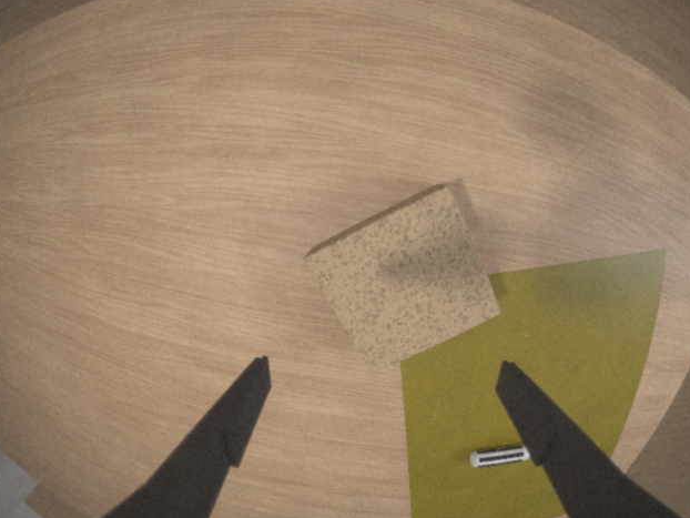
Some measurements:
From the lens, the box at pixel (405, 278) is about 20 centimeters away.
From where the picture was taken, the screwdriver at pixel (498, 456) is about 26 centimeters away.
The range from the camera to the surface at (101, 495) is 38 centimeters.
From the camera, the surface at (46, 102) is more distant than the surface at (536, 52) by 3 centimeters.
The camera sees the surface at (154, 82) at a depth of 21 centimeters.
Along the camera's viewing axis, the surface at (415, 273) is 20 centimeters out.
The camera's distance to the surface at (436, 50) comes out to 19 centimeters.
